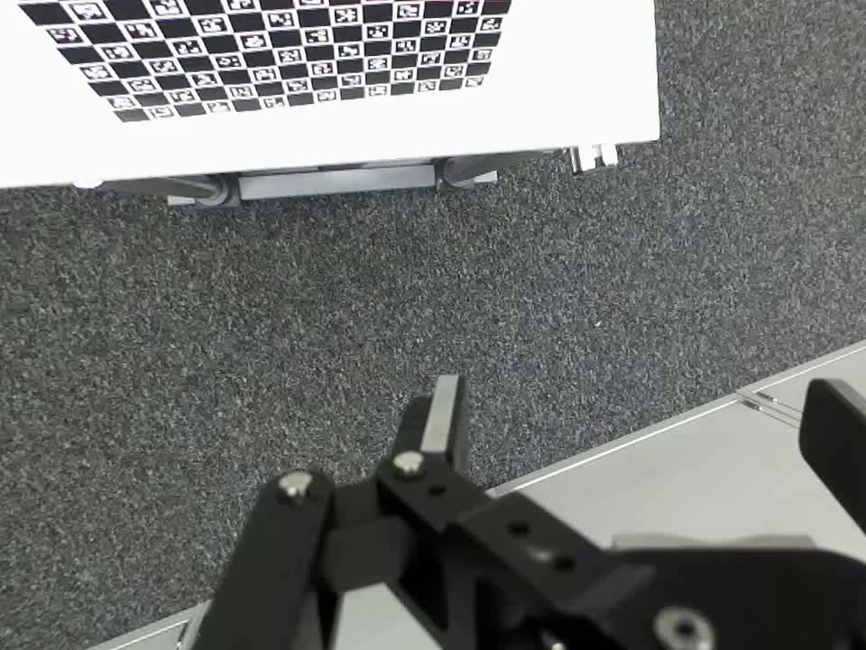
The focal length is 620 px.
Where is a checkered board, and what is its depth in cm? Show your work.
Location: (177, 57)
Endpoints: (68, 60), (491, 60)
Size in pixels = 491 − 68 = 423 px
Physical size ≈ 28.2 cm
Distance = focal length × physical size ÷ size in pixels = 620 × 28.2 ÷ 423 = 41.3 cm
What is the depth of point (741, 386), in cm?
152.1
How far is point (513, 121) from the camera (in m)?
0.543
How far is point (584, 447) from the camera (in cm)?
144.3
